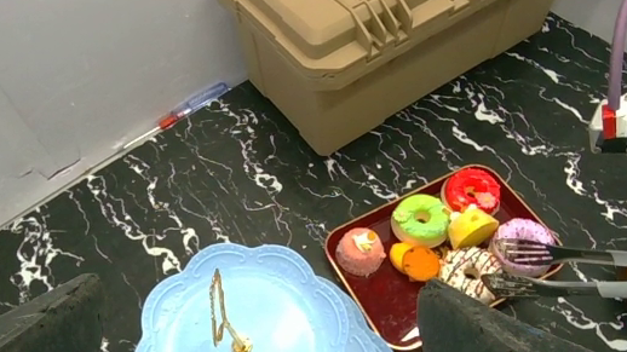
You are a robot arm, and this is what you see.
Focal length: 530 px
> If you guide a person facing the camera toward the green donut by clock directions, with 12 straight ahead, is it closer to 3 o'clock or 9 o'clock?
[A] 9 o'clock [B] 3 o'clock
A
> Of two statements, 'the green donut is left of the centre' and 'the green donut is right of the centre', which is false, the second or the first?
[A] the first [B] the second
A
